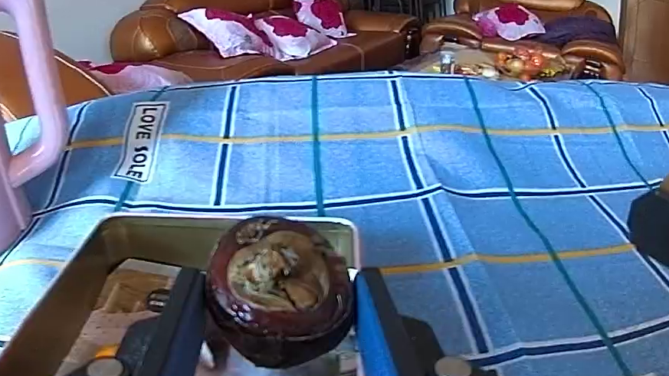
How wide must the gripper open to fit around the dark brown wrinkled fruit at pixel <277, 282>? ~0.035m
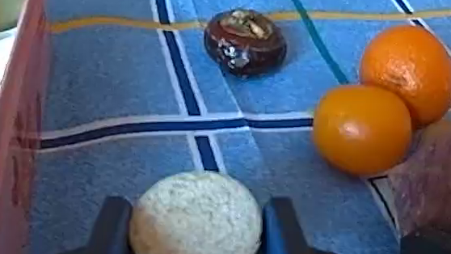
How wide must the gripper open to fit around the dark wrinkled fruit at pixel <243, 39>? ~0.036m
